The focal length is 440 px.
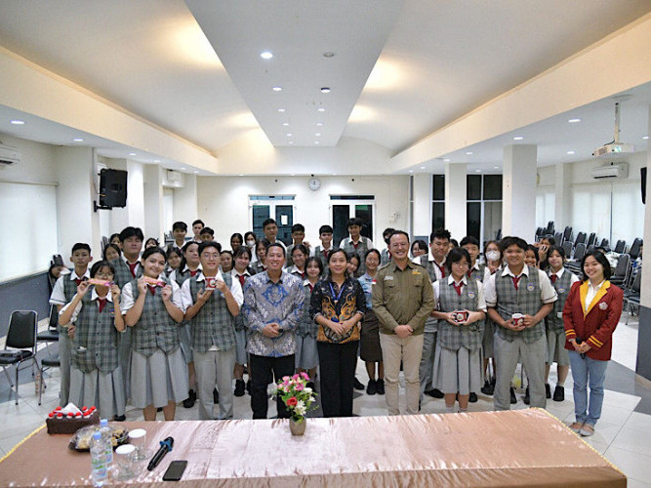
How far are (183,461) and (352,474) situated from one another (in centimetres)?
81

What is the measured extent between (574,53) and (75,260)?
233 inches

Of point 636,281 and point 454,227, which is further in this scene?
point 454,227

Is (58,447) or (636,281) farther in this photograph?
(636,281)

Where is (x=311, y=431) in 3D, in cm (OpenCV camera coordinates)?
(-8, 103, 244)

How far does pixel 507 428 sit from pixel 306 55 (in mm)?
4441

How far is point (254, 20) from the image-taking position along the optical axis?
4.19 metres

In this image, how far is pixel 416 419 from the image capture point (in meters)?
2.58

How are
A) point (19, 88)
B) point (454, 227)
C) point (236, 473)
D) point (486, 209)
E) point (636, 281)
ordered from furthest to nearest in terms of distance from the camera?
point (486, 209), point (454, 227), point (636, 281), point (19, 88), point (236, 473)

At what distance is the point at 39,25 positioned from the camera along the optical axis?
188 inches

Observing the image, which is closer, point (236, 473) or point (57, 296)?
point (236, 473)

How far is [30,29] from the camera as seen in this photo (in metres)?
4.78

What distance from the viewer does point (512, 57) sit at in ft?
19.0

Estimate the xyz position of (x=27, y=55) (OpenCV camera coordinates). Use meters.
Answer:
(-3.55, -2.25, 5.31)

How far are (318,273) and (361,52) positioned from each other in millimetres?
2701

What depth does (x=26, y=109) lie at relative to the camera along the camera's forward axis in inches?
193

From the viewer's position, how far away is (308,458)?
2.18 m

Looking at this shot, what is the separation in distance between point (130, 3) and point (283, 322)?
159 inches

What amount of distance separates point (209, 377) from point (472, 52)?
528cm

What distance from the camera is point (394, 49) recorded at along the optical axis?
6.59 m

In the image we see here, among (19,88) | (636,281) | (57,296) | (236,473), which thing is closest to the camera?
(236,473)

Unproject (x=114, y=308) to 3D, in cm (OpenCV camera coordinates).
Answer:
(-159, 49, 336)

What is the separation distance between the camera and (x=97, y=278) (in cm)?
341
